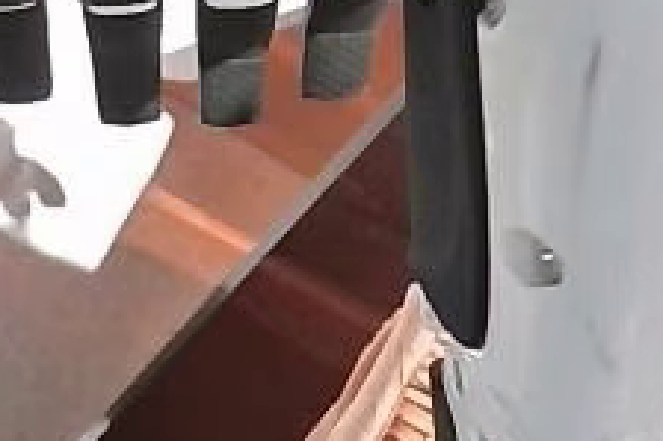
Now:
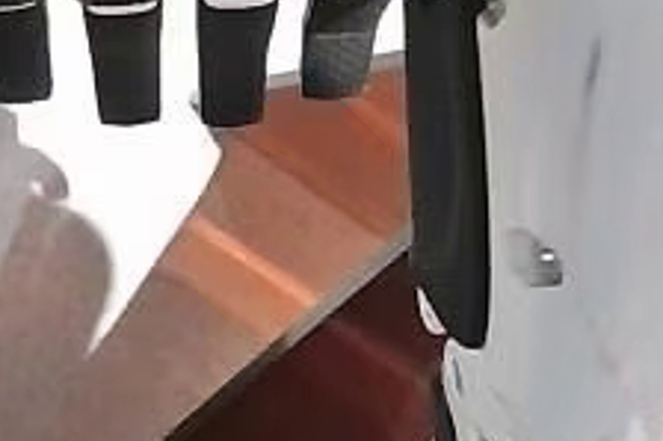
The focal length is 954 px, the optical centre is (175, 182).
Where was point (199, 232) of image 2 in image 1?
[159, 204]
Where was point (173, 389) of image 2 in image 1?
[144, 360]
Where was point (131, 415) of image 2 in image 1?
[102, 387]
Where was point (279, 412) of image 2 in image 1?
[225, 364]
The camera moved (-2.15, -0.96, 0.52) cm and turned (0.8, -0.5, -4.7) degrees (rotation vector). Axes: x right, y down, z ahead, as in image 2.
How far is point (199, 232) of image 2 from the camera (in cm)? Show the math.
In image 1: (159, 204)
Lens distortion: small
With the camera's turn undone = (159, 204) rotated by (-0.8, 0.5, 4.7) degrees = (165, 216)
Shift in x = 165 - 199 = -34 px
Pixels from centre = 165 - 175 = -10 px
Depth = (focal length * move right - pixels from centre * move ahead) / shift = (954 * (-2.15) - (-10) * 0.52) / (-34) = (-2051.1 - (-5.2)) / (-34) = -2045.9 / (-34) = 60.2 cm
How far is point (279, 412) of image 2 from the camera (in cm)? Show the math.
In image 1: (225, 364)
Lens distortion: small
With the camera's turn undone = (225, 364) rotated by (-0.8, 0.5, 4.7) degrees = (218, 382)
Shift in x = 218 - 279 = -61 px
Pixels from centre = 218 - 175 = 43 px
Depth = (focal length * move right - pixels from centre * move ahead) / shift = (954 * (-2.15) - 43 * 0.52) / (-61) = (-2051.1 - 22.36) / (-61) = -2073.46 / (-61) = 34.0 cm
